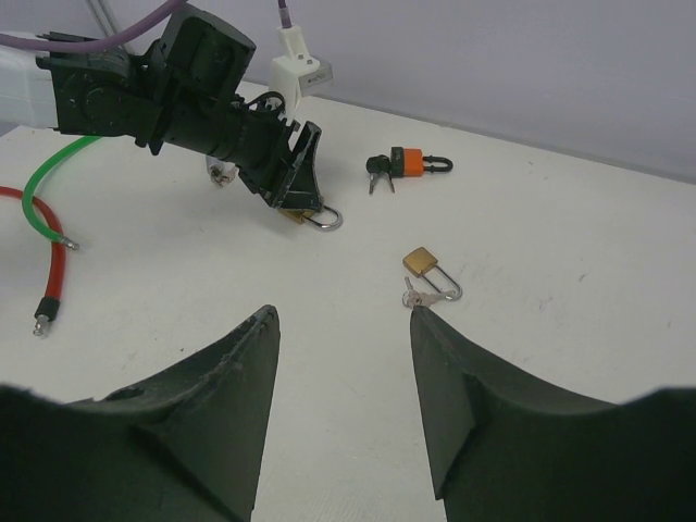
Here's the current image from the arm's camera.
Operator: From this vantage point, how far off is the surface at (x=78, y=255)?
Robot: 536 millimetres
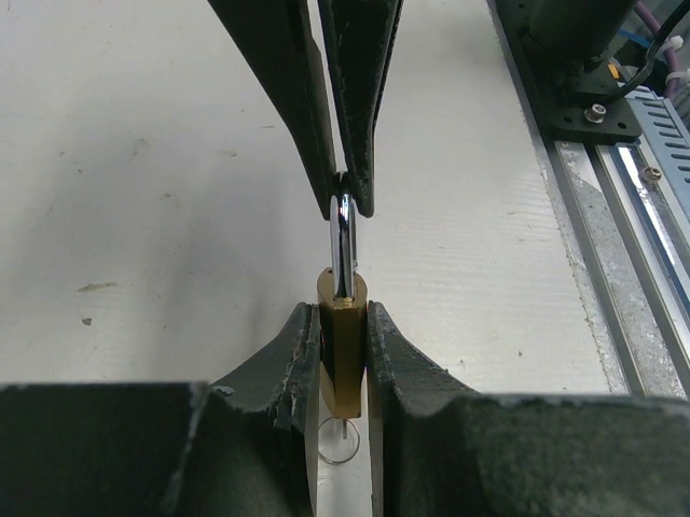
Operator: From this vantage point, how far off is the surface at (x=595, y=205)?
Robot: 254 millimetres
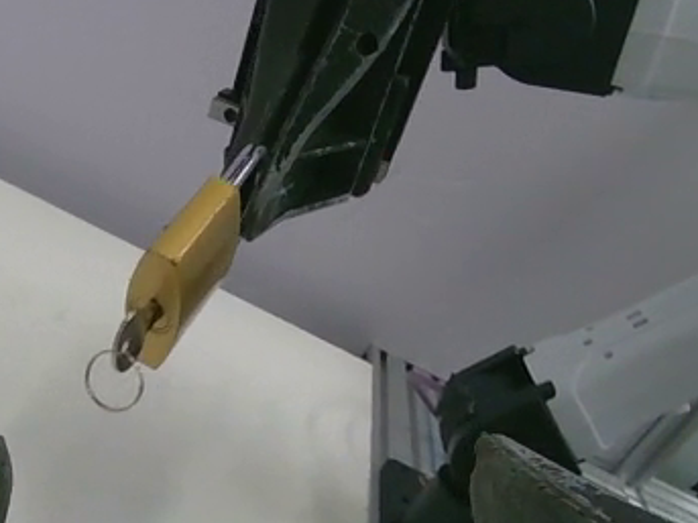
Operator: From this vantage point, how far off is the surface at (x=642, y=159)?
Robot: 754 millimetres
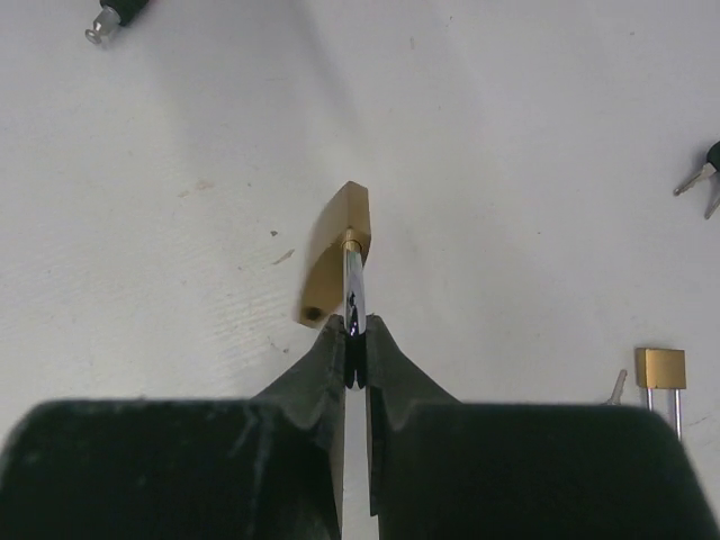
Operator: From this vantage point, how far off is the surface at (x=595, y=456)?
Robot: 32 millimetres
